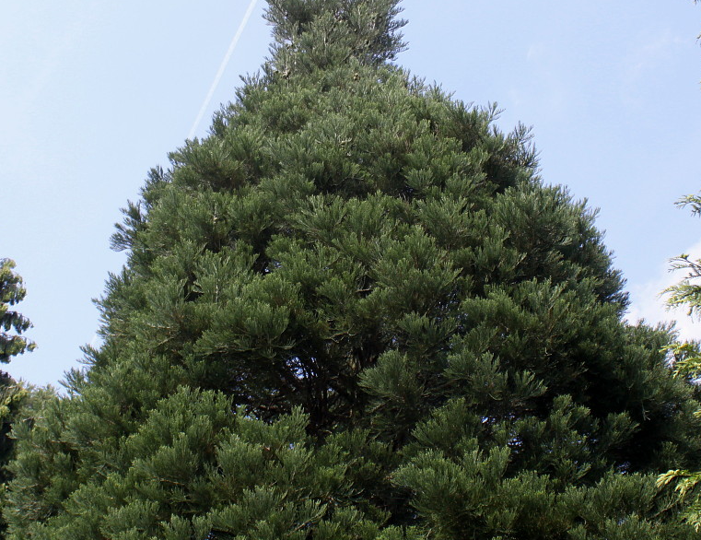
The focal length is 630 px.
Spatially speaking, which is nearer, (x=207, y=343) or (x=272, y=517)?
(x=272, y=517)

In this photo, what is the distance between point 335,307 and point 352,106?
13.2 ft

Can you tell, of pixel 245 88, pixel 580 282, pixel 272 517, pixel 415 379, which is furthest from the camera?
pixel 245 88

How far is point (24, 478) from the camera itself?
20.4 feet

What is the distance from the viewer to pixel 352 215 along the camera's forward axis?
6.80 m

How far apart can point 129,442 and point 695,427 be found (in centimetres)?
549

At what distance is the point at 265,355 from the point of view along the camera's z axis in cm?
599

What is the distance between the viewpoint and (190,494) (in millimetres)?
5210

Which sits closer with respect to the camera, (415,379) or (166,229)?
(415,379)

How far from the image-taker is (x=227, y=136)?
854 cm

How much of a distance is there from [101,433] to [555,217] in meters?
5.10

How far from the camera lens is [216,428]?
18.5 feet

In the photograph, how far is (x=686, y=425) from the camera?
6281mm

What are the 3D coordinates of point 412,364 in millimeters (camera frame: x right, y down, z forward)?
(569, 867, 5772)

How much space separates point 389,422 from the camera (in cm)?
589

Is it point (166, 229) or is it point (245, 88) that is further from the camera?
point (245, 88)

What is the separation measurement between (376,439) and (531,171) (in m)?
4.14

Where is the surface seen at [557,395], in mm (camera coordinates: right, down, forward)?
(1892, 1146, 5705)

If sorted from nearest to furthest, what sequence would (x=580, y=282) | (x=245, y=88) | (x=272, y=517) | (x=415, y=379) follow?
1. (x=272, y=517)
2. (x=415, y=379)
3. (x=580, y=282)
4. (x=245, y=88)

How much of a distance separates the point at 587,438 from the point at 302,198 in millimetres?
3938

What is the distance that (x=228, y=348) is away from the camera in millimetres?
6024

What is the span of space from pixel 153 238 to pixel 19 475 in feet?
9.51

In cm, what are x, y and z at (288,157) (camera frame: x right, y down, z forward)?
(-75, -138, 769)
